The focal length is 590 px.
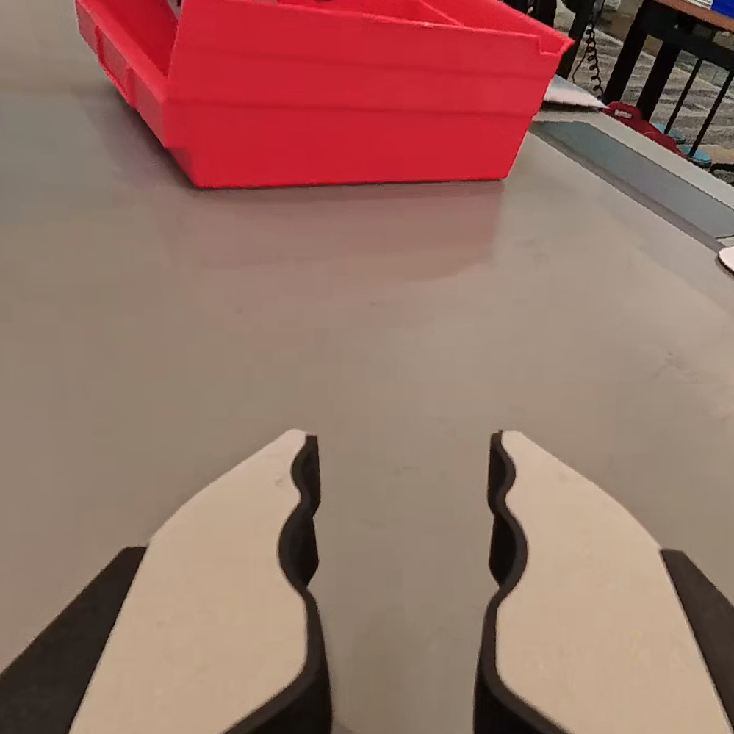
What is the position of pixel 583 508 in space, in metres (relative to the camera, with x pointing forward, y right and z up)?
(0.096, 0.038, -0.025)

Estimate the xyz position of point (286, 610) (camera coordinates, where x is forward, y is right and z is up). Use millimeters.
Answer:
(76, -11, -34)

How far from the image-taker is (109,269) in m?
0.33

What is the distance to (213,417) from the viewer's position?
0.26 m

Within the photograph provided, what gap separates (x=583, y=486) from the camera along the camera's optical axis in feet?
0.34

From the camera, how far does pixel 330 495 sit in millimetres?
230

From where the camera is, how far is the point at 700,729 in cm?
5.7

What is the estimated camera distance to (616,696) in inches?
2.41

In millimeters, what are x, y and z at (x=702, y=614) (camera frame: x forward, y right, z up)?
(72, 46, -34)

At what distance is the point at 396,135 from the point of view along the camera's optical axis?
455 millimetres

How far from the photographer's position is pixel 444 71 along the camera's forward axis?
43.7 centimetres

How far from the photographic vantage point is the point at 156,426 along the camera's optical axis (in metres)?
0.25
